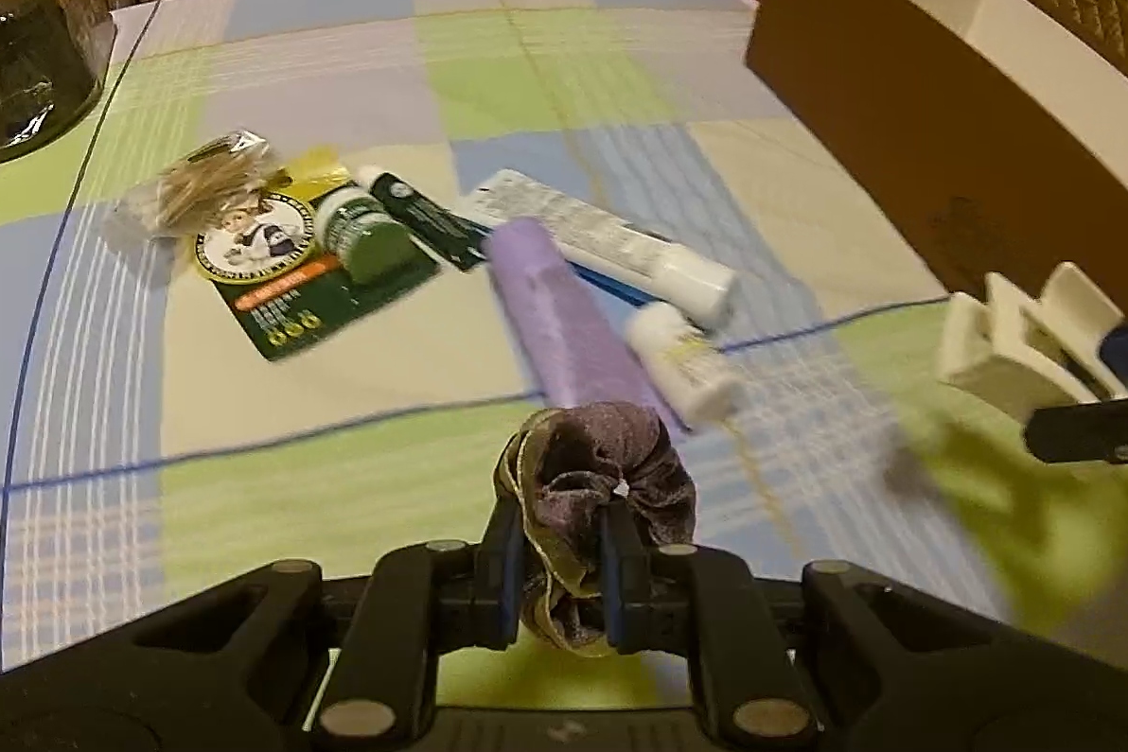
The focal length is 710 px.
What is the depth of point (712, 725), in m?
0.060
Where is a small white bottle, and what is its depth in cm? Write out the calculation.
Position in the image: (693, 376)
Endpoints: (639, 309), (725, 416)
Span in the image = √((725 − 639)² + (416 − 309)²) = 137 px
Real span ≈ 5.2 cm
Depth = focal length × real span ÷ span in the image = 710 × 5.2 ÷ 137 = 26.9 cm
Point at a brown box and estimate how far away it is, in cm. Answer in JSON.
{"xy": [997, 136], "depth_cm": 27.8}
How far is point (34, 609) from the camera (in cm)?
17.6
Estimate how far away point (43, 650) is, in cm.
16.8
